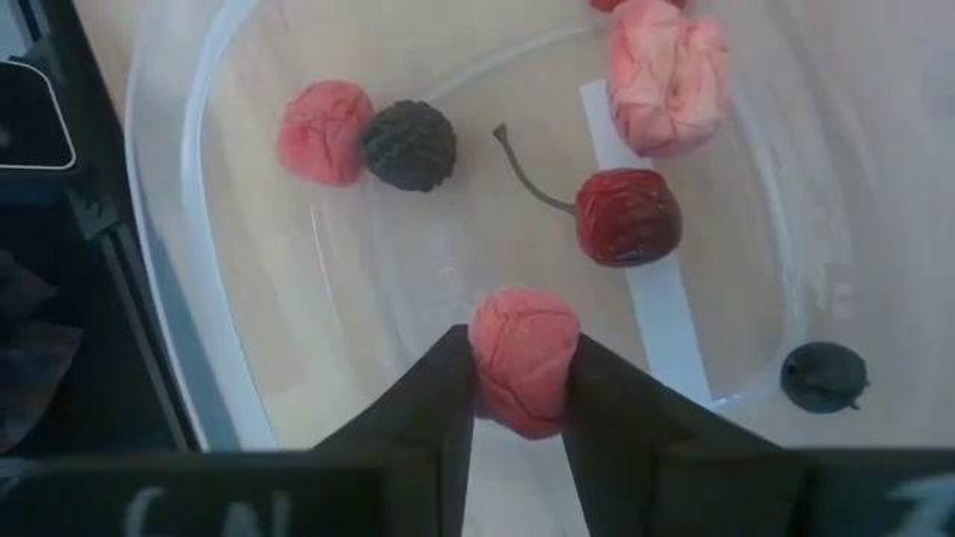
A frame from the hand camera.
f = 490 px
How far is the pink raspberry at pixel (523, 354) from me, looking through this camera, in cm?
8.9 cm
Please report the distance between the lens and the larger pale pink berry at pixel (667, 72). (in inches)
3.5 in
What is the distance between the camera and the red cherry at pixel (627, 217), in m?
0.103 m
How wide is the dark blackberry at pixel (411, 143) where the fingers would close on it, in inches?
0.9 in
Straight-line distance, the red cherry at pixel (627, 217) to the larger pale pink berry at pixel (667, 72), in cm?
2.9 cm
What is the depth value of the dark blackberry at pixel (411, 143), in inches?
4.5 in
